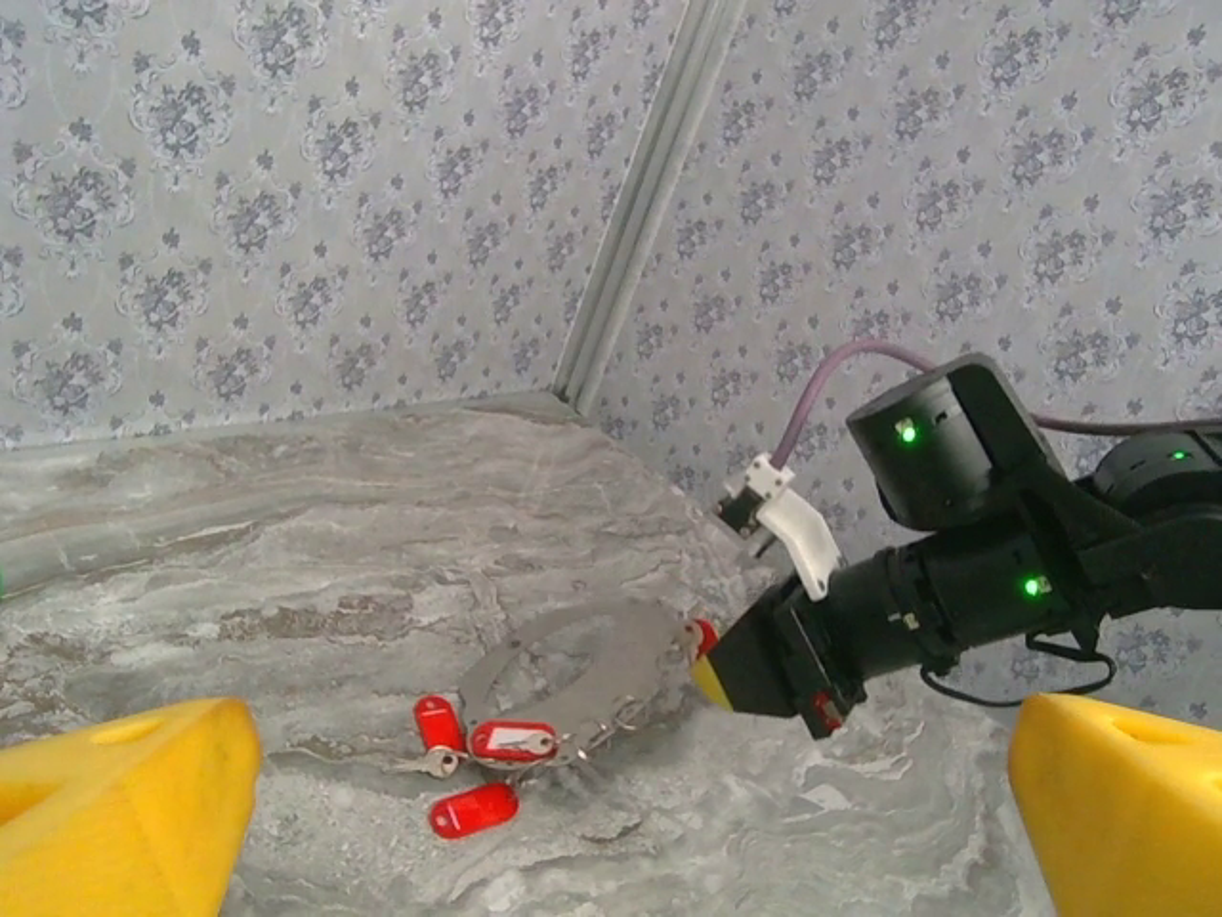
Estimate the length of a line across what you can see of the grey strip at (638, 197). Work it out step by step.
Actual span ≈ 5.5 cm
Endpoints: (621, 191), (665, 208)
Span in the image = √((665 − 621)² + (208 − 191)²) = 47 px
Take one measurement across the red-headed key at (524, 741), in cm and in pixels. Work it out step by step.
Actual span ≈ 4.5 cm
Endpoints: (470, 741), (556, 741)
Span in the image = 556 − 470 = 86 px
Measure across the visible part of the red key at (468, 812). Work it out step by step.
Actual span ≈ 4.5 cm
Endpoints: (432, 825), (516, 797)
Span in the image = √((516 − 432)² + (825 − 797)²) = 89 px
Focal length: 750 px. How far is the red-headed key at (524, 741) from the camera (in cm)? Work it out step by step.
Depth = focal length × actual span ÷ span in the image = 750 × 4.5 ÷ 86 = 39.2 cm
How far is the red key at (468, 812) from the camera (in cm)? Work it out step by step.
Depth = focal length × actual span ÷ span in the image = 750 × 4.5 ÷ 89 = 37.9 cm
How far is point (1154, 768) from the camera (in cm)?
7.0
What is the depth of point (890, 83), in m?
0.701
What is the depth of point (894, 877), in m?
0.456
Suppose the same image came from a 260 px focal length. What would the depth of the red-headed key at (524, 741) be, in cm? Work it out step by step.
Depth = focal length × actual span ÷ span in the image = 260 × 4.5 ÷ 86 = 13.6 cm
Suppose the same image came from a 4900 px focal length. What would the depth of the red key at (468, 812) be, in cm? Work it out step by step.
Depth = focal length × actual span ÷ span in the image = 4900 × 4.5 ÷ 89 = 247.8 cm
